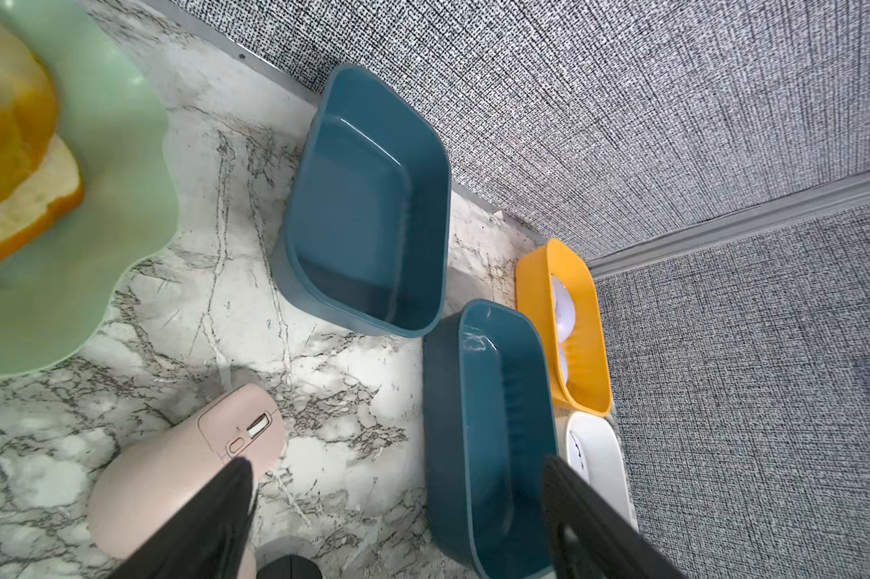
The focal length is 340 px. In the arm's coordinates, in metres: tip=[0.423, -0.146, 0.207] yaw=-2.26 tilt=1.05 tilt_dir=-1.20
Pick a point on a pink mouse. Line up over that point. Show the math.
Pink mouse: pixel (163, 469)
Going straight down, the gripper lands at: (219, 450)
Error right in the picture ≈ -0.027 m
Error up in the picture ≈ -0.008 m
Picture right, in the arm's axes = (cos(yaw), sin(yaw)) = (cos(-2.26), sin(-2.26)) = (-0.636, -0.772)
Picture up, in the arm's axes = (-sin(yaw), cos(yaw)) = (0.772, -0.636)
Move = error right × picture right + error up × picture up = -0.027 × (-0.636, -0.772) + (-0.008) × (0.772, -0.636) = (0.011, 0.026) m
Target = tip + move = (0.423, -0.146) + (0.011, 0.026) = (0.434, -0.120) m
Length of the move = √(0.011² + 0.026²) = 0.028 m
Lined up already (within 0.02 m)? 0.028 ≥ 0.02, so no
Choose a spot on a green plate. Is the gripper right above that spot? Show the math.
Green plate: pixel (6, 322)
Going straight down, the gripper lands at: (219, 450)
Error right in the picture ≈ -0.107 m
Error up in the picture ≈ 0.057 m
Picture right, in the arm's axes = (cos(yaw), sin(yaw)) = (cos(-2.26), sin(-2.26)) = (-0.636, -0.772)
Picture up, in the arm's axes = (-sin(yaw), cos(yaw)) = (0.772, -0.636)
Move = error right × picture right + error up × picture up = -0.107 × (-0.636, -0.772) + 0.057 × (0.772, -0.636) = (0.112, 0.046) m
Target = tip + move = (0.423, -0.146) + (0.112, 0.046) = (0.535, -0.100) m
Length of the move = √(0.112² + 0.046²) = 0.121 m
Lined up (within 0.02 m)? 0.121 ≥ 0.02, so no
